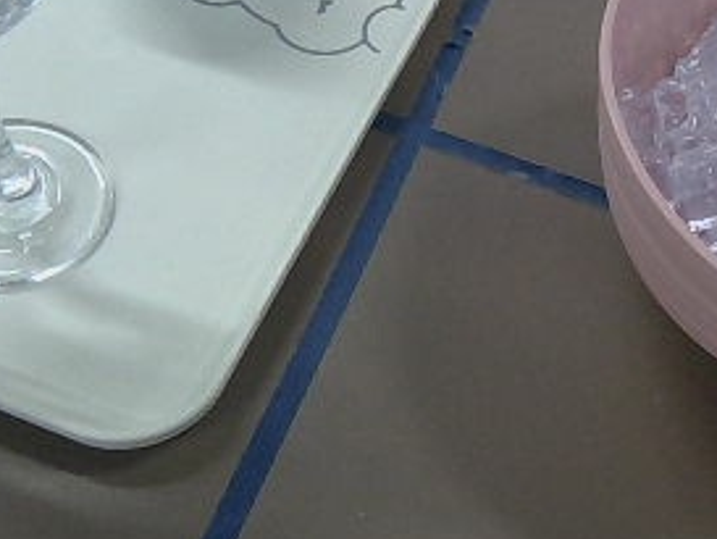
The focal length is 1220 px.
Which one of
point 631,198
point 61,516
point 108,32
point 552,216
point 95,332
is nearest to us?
point 631,198

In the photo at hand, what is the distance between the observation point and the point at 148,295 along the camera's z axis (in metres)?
0.428

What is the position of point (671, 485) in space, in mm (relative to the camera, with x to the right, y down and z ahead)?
(104, 72, 398)

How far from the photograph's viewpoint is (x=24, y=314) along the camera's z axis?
42.2cm

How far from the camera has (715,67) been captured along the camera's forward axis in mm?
412

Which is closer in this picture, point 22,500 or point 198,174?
point 22,500

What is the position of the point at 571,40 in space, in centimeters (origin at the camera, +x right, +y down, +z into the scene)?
(8.9, -9.6, 50.5)

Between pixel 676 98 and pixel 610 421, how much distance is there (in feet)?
0.368

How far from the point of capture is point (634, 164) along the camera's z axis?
35.0cm

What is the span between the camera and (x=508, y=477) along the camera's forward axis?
39.8 centimetres

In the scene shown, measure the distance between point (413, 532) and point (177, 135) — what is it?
0.575 feet

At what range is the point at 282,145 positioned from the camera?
46.6 cm

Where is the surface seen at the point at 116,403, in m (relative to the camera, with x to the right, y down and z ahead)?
(-0.077, 0.043, 0.405)

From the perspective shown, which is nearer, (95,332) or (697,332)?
(697,332)

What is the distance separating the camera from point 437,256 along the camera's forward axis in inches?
17.46

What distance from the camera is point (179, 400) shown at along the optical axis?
1.332 ft

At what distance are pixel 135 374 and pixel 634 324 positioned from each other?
173 millimetres

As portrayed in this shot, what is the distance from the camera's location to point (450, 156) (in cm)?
46.9

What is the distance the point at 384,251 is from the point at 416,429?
0.234 feet

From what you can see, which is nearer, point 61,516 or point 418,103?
point 61,516

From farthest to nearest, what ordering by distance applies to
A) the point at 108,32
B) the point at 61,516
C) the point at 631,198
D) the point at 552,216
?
the point at 108,32 → the point at 552,216 → the point at 61,516 → the point at 631,198

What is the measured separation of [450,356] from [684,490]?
0.091 meters

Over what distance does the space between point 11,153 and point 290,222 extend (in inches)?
3.78
